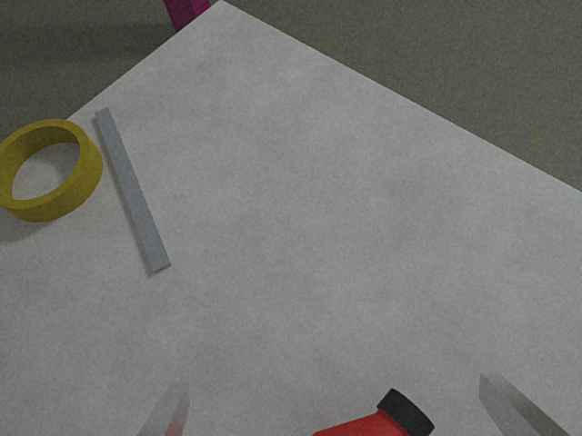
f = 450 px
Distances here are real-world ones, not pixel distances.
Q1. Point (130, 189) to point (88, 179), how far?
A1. roughly 3.6 centimetres

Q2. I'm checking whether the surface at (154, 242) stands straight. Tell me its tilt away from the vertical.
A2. roughly 89 degrees

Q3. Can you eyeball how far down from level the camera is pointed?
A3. roughly 61 degrees

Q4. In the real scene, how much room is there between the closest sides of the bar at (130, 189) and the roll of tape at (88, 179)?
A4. roughly 0.8 centimetres

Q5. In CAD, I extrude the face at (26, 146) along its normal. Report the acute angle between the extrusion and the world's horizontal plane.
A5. roughly 0 degrees

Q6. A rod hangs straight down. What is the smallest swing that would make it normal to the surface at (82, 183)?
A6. roughly 90 degrees

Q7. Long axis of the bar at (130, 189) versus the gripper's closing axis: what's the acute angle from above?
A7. roughly 65 degrees

